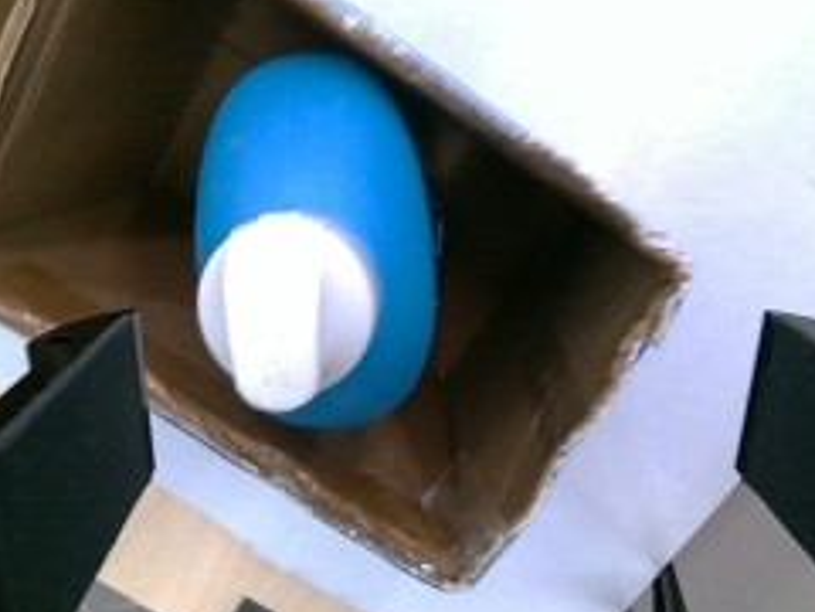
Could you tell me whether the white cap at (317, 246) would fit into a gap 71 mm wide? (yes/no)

yes

